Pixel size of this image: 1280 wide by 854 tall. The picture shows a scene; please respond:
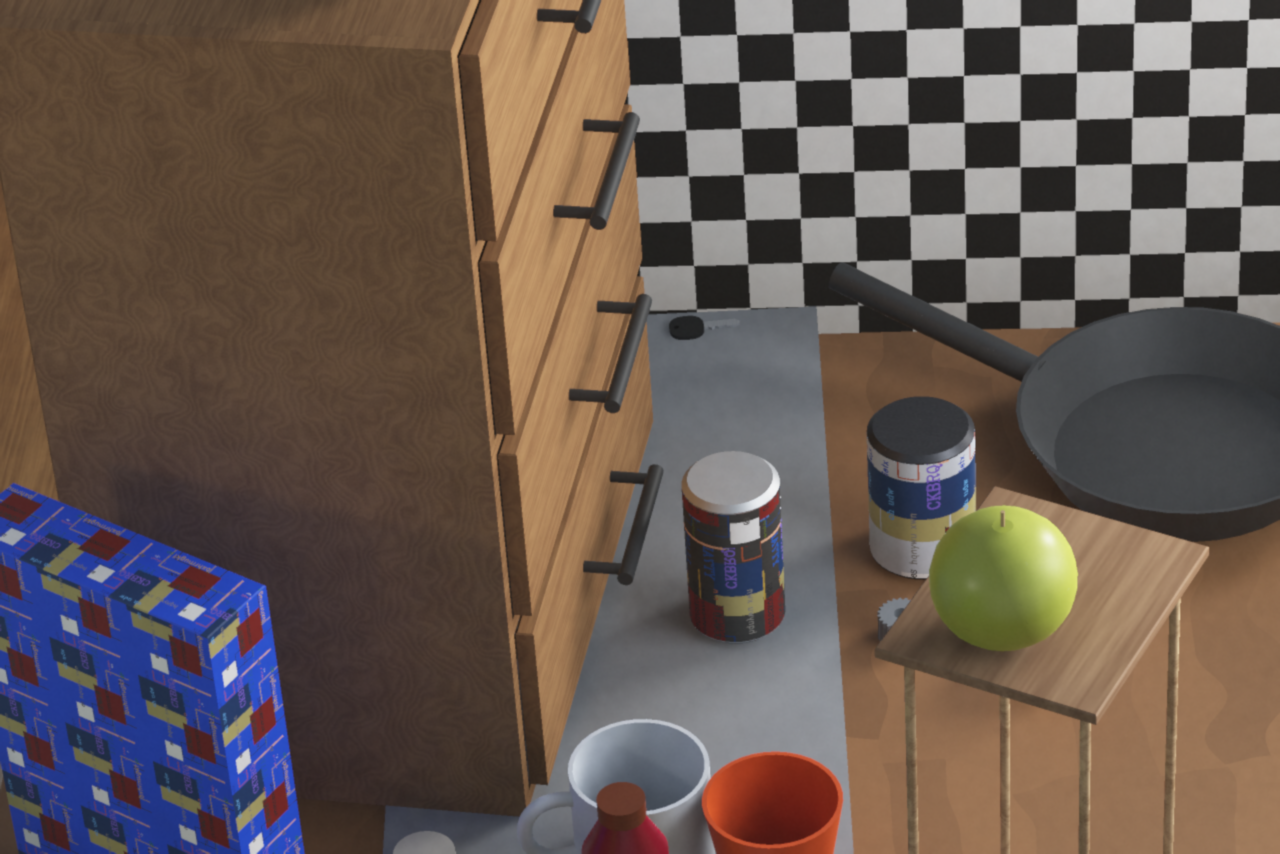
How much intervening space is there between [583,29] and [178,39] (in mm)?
267

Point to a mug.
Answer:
[640, 762]

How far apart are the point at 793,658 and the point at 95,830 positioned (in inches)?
20.19

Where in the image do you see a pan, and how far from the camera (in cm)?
(1136, 409), 305.9 cm

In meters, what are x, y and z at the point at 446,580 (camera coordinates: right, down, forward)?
(-0.121, 0.096, 2.643)

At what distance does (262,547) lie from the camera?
8.707ft

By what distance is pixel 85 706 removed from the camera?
2557 millimetres

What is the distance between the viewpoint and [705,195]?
3.330m

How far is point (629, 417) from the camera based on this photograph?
296.6 cm

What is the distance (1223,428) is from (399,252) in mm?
790

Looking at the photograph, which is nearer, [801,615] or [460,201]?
[460,201]

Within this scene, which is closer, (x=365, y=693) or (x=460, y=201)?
(x=460, y=201)

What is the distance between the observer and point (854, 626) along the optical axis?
9.489 feet

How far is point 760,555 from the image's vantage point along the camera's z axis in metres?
2.837

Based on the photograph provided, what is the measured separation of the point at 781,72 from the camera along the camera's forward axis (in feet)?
10.684

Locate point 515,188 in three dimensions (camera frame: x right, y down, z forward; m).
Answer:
(-0.076, -0.145, 2.564)

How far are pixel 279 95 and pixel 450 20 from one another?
0.357 ft

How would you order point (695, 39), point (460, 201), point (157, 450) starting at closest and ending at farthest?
point (460, 201), point (157, 450), point (695, 39)

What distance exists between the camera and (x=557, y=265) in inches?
105.43
